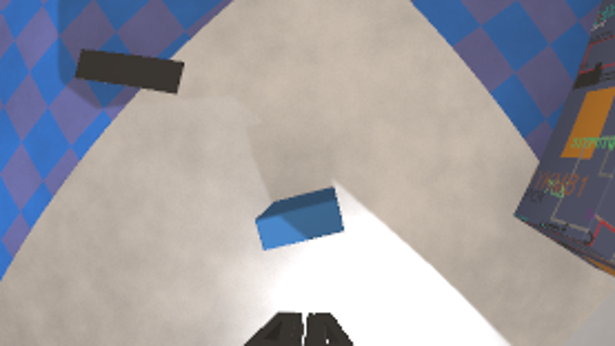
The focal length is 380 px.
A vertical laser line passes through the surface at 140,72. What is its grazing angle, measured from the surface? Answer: 90 degrees.
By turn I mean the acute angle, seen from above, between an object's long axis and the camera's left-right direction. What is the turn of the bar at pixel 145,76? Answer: 12 degrees.
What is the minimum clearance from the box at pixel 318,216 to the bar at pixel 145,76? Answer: 8.3 cm.
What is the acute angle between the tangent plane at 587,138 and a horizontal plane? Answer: 90 degrees.
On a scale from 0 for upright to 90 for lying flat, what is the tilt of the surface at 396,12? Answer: 90 degrees.
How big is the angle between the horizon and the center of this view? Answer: 86 degrees.
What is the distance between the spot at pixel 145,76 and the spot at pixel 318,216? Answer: 13.6 cm.
